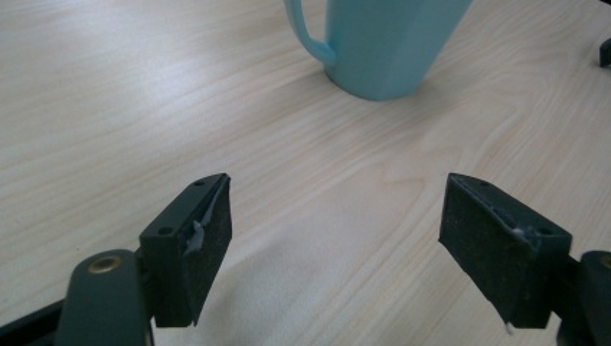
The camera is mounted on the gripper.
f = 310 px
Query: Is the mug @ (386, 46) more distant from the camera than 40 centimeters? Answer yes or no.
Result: No.
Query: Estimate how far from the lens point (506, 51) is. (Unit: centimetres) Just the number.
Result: 27.8
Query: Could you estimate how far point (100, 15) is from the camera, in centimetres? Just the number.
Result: 22.5
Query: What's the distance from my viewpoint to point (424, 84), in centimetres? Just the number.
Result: 22.8
